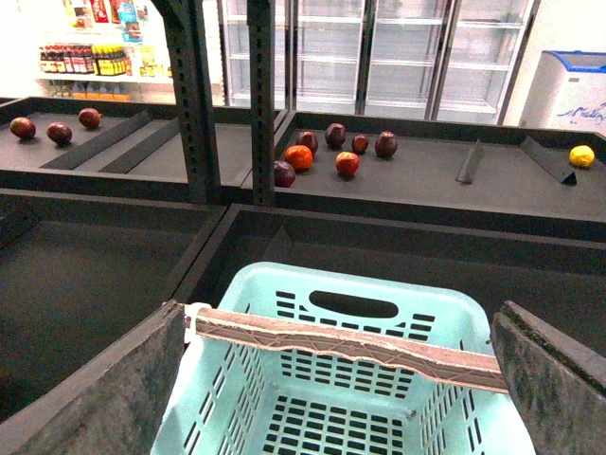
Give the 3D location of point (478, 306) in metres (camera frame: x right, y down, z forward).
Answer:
(0.195, 0.083, 0.417)

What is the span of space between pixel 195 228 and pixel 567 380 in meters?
0.870

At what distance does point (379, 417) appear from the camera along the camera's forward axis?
0.503 metres

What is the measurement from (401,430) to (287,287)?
0.786 ft

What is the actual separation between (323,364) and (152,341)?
1.533 ft

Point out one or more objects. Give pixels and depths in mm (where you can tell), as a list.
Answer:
- pale turquoise plastic shopping basket (283, 278): 472 mm
- white shelf (56, 77)

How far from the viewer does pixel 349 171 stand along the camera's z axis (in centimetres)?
122.0

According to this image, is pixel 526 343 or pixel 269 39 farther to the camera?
pixel 269 39

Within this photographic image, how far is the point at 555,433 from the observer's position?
0.256 feet

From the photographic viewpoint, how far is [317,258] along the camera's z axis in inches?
32.12

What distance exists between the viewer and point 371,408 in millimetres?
514

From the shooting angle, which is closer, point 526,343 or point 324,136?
point 526,343

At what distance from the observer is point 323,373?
1.717 ft

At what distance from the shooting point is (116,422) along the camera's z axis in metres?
0.070

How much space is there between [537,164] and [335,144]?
0.731 m

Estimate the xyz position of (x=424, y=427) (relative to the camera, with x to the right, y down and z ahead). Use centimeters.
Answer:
(15.4, 24.6, 47.4)

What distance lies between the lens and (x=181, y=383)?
0.310 m

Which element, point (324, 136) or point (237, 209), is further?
point (324, 136)
